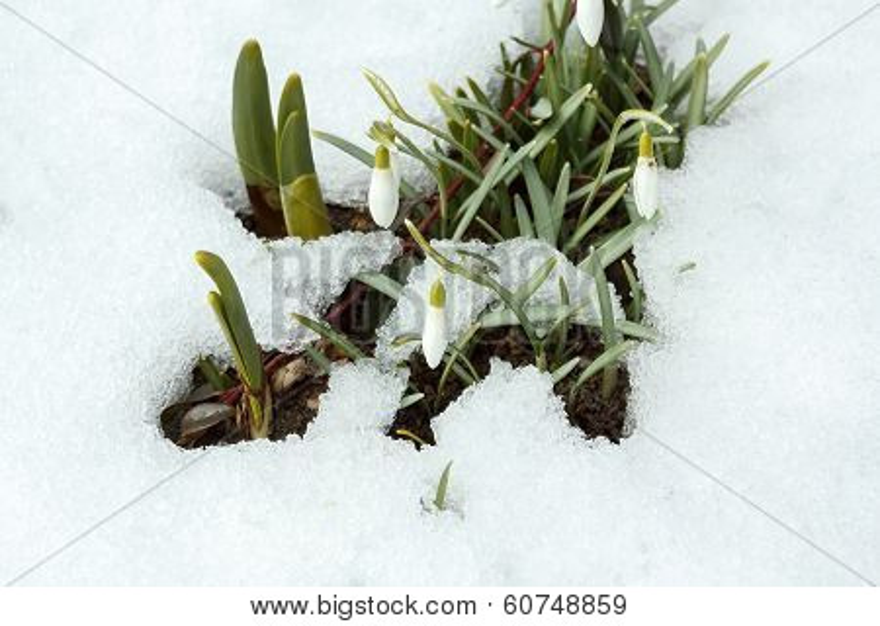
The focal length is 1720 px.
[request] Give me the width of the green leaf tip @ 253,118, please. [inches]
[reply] About 0.4 inches
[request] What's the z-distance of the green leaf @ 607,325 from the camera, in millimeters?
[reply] About 494 millimeters
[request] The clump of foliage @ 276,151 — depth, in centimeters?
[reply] About 50.3 centimeters
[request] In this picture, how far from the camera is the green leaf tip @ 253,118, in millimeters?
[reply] About 505 millimeters
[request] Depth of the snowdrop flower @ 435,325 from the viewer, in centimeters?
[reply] About 45.4 centimeters
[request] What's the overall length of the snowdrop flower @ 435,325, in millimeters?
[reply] About 24 millimeters
